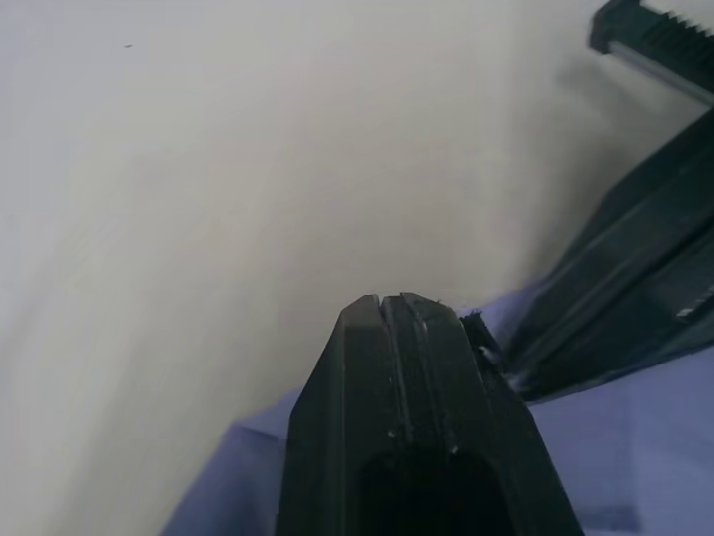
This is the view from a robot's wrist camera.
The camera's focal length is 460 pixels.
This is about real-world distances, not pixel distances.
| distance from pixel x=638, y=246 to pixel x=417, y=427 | 5.1 centimeters |
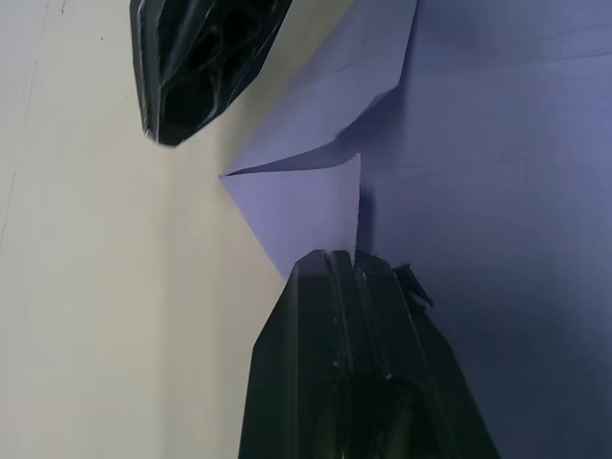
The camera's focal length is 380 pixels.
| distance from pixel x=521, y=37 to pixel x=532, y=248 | 5.4 centimeters |
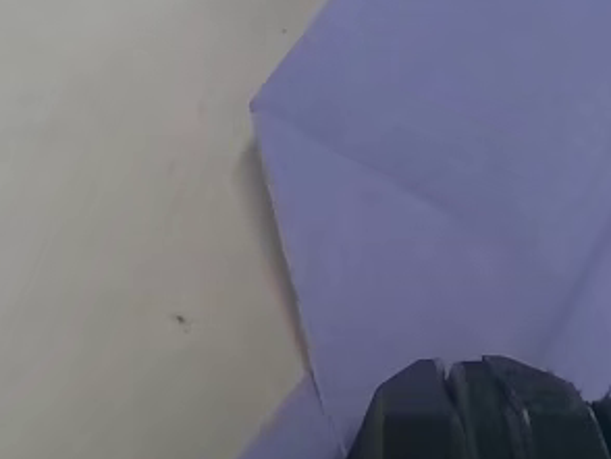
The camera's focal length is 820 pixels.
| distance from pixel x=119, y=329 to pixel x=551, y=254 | 5.5 centimeters |
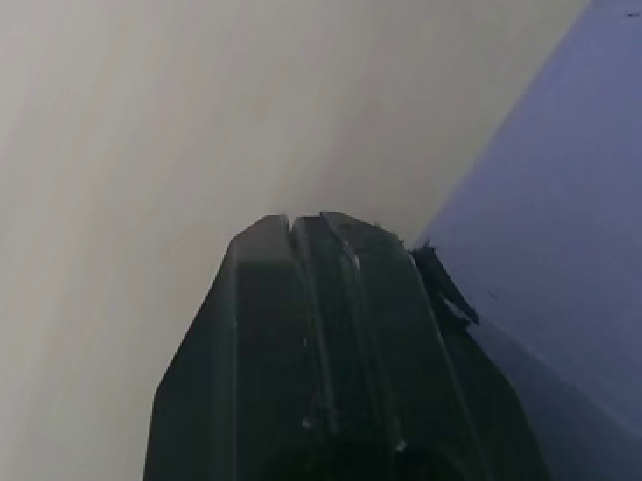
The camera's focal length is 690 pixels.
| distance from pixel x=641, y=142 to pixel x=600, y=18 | 2.0 centimeters |
